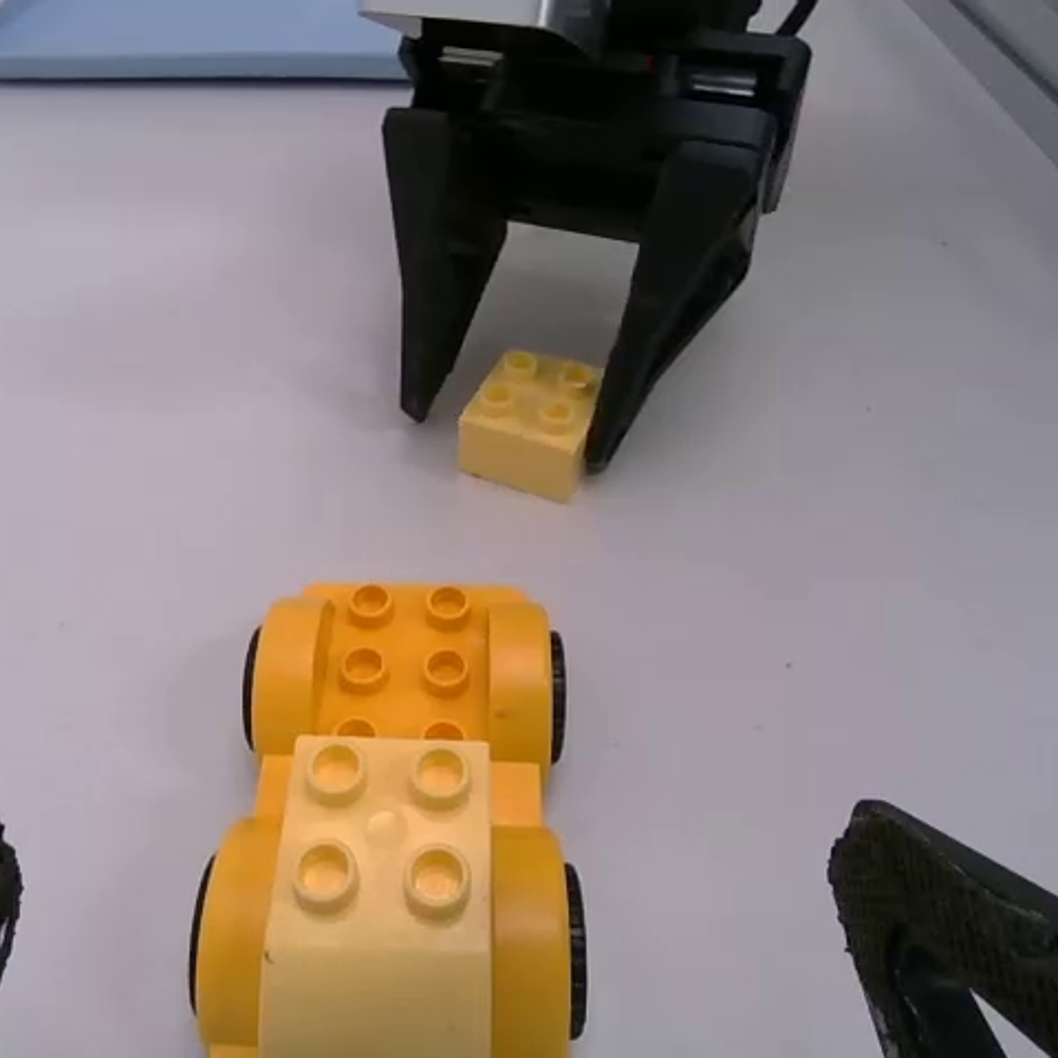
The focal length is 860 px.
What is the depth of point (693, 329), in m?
0.232
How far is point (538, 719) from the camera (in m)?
0.156
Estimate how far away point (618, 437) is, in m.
0.221
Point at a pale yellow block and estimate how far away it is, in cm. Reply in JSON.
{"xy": [527, 417], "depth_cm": 22.2}
